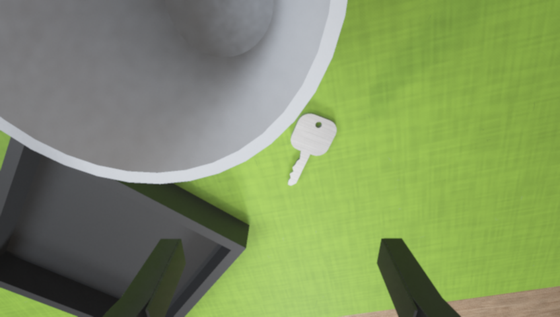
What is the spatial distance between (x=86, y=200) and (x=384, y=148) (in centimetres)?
20.1

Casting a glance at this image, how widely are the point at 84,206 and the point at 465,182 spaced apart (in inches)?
10.20

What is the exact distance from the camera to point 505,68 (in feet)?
0.510

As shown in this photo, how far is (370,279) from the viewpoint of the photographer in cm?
23.2

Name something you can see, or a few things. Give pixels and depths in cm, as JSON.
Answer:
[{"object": "tray", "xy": [102, 235], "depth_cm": 20.8}, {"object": "key", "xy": [310, 140], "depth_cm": 17.2}]

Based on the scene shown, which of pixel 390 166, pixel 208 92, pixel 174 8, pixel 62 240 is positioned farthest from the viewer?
pixel 62 240

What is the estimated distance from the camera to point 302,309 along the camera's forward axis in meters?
0.249

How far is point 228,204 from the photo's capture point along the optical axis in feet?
0.650

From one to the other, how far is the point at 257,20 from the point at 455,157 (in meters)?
0.146

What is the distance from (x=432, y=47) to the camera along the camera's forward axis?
0.494 feet

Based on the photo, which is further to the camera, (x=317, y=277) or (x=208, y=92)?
(x=317, y=277)

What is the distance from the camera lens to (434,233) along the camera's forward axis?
0.686ft

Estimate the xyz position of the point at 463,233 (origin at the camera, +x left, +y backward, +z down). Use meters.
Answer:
(-0.136, -0.209, 0.055)

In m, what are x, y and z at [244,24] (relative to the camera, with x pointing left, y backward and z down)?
(0.018, -0.142, -0.067)

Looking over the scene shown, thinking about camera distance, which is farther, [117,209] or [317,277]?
[317,277]

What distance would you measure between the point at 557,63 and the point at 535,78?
1.2 cm

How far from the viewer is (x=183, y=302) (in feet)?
0.710

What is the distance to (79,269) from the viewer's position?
223 mm
